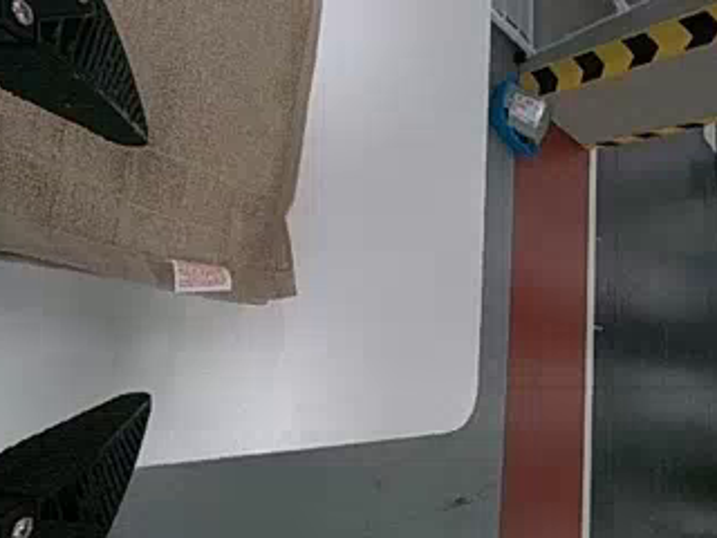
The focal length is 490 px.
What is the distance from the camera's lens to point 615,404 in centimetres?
291.0

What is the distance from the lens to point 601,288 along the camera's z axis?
286.6 centimetres

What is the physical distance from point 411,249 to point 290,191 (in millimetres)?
132

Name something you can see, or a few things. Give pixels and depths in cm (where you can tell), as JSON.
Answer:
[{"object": "small white label", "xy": [200, 276]}, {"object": "towel", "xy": [207, 124], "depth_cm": 26.3}]

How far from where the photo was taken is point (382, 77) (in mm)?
378

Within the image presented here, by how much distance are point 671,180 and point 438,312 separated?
177.05 inches

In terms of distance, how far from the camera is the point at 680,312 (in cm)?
401.6

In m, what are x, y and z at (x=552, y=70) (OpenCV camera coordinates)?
(0.856, -0.879, 2.165)

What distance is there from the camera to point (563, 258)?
254.3cm

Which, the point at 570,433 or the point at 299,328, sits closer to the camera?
the point at 299,328

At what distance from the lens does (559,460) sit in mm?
2410

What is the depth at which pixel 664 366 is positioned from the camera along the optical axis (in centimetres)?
363.5

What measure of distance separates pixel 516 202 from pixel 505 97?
467 mm

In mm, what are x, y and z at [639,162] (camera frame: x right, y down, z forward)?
(1996, -758, 3496)

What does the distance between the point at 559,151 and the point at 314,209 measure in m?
2.56

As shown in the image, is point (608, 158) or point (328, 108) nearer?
point (328, 108)

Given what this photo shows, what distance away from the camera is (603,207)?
9.735ft

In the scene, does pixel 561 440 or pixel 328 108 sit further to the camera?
pixel 561 440
